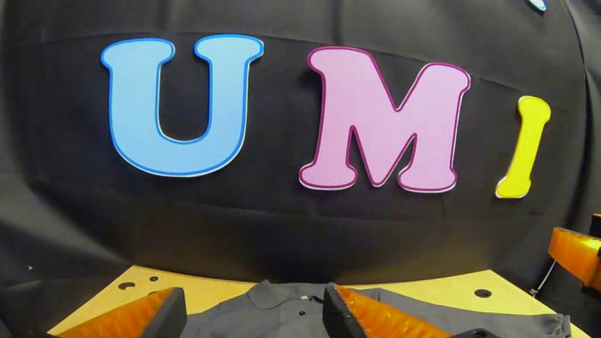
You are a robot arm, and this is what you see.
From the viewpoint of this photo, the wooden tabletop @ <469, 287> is 61.3 cm away.
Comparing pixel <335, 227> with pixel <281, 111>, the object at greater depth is pixel <335, 227>.
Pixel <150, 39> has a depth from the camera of 45.6 cm.
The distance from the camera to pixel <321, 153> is 54.8 cm.
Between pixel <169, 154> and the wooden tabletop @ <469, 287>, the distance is 83.6 cm.
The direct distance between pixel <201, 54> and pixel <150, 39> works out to 11.9 cm.
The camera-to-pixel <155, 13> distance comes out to 44.5 cm.
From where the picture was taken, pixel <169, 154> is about 52.0 cm away.
